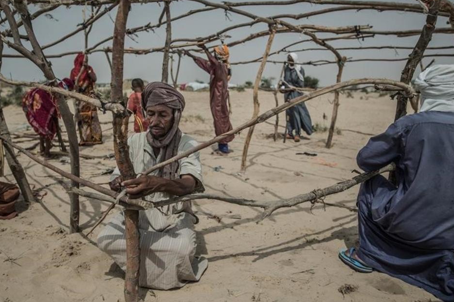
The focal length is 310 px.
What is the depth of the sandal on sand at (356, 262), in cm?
259.6
